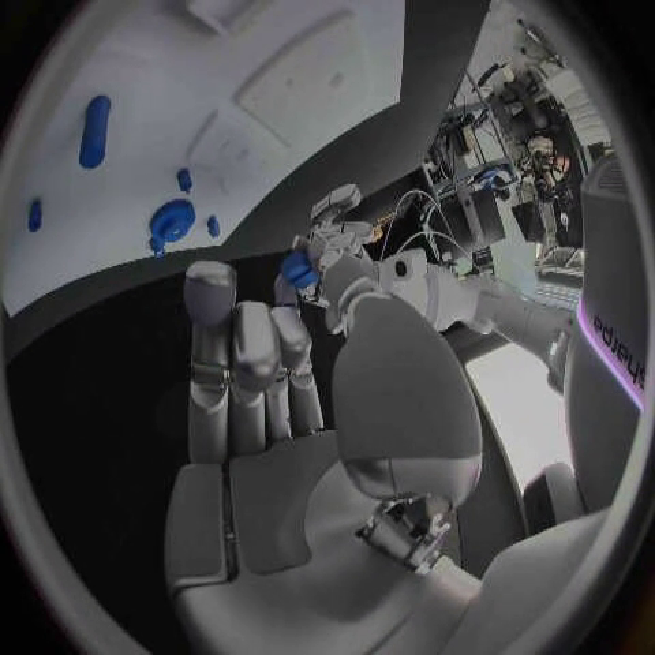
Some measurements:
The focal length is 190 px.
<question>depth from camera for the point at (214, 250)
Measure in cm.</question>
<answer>About 35.7 cm from the camera.</answer>
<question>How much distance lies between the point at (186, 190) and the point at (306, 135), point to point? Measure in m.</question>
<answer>It comes to 0.155 m.</answer>
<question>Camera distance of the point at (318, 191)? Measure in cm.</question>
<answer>Close to 38.5 cm.</answer>
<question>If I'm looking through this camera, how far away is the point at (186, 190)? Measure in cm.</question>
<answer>Maybe 13.6 cm.</answer>
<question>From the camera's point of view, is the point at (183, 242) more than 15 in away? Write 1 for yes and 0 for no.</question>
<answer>0</answer>
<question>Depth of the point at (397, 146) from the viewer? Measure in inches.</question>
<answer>Depth: 12.1 in.</answer>
